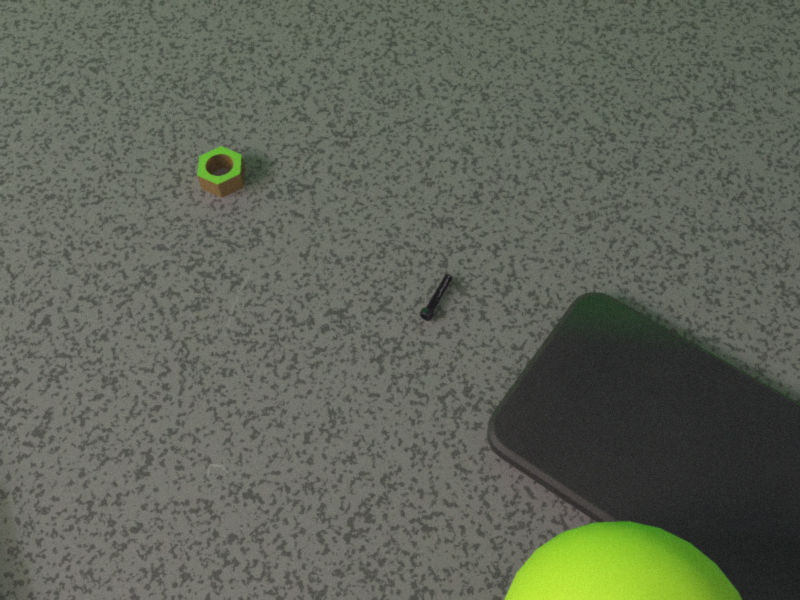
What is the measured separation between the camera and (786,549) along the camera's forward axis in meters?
0.24

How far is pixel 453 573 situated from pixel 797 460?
10.9 cm

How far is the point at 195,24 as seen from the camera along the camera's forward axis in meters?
0.36

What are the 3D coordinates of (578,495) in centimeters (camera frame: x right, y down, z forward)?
(5.3, 5.8, 24.7)

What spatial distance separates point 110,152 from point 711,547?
0.26 meters

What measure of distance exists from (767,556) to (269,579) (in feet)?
0.47

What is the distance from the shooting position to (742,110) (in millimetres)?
333

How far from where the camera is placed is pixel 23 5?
372 millimetres

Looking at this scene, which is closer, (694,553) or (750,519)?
(694,553)

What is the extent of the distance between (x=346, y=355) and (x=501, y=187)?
9.0cm

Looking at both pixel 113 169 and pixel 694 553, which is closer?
pixel 694 553

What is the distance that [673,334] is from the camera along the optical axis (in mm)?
273

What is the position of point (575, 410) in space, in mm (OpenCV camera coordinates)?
(55, 35, 261)

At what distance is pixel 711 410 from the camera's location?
0.26m

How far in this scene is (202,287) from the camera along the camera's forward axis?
0.30 metres

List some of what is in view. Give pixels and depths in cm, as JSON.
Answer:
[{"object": "bolt", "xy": [435, 299], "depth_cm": 28.7}]

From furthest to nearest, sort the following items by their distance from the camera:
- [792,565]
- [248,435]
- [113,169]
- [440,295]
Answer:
1. [113,169]
2. [440,295]
3. [248,435]
4. [792,565]

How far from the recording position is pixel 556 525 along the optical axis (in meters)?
0.25
